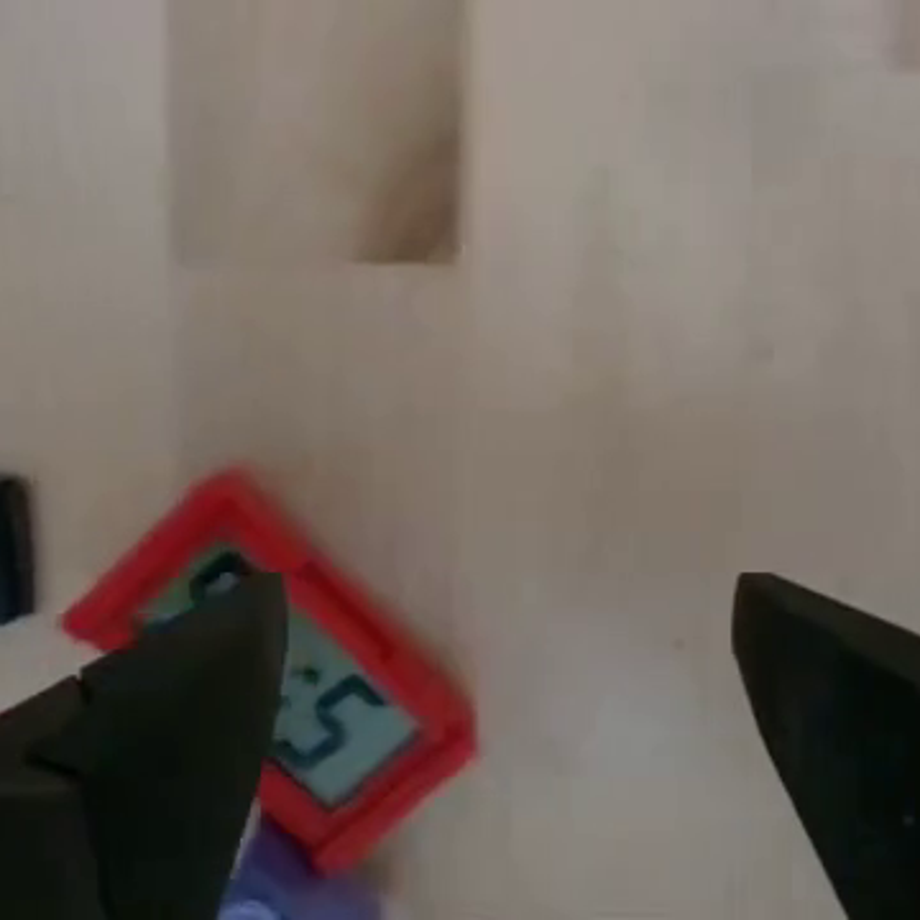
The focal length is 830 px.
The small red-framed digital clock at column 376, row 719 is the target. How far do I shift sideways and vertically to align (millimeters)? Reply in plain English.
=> Approximately 20 millimetres left and 37 millimetres down.
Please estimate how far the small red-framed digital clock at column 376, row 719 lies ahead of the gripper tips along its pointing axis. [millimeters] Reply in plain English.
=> Estimated 24 millimetres.
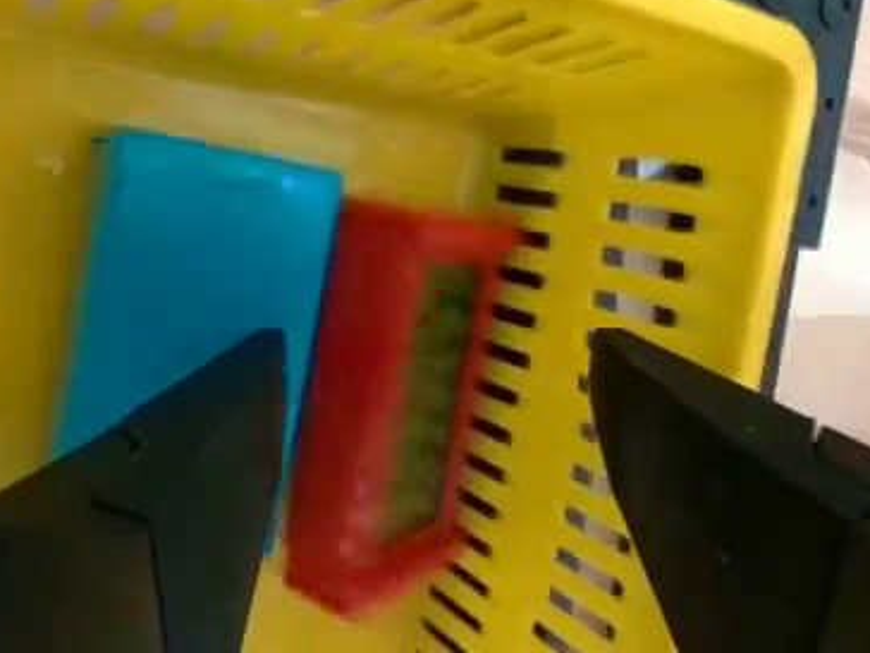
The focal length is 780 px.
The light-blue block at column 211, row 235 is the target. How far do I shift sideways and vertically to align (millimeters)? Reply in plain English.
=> Approximately 32 millimetres left and 16 millimetres up.
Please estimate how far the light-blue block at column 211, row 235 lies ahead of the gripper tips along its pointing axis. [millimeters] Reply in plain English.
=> Estimated 5 millimetres.
